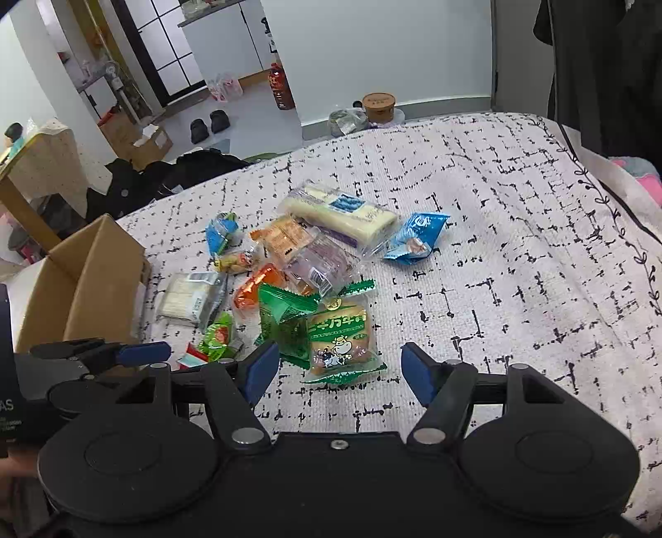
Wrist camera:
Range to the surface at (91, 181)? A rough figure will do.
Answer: 31 in
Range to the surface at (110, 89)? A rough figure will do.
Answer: 72 in
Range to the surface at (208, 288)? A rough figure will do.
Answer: 11 in
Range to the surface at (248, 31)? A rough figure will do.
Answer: 68 in
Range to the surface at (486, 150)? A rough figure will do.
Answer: 13 in
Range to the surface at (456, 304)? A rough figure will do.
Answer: 9 in
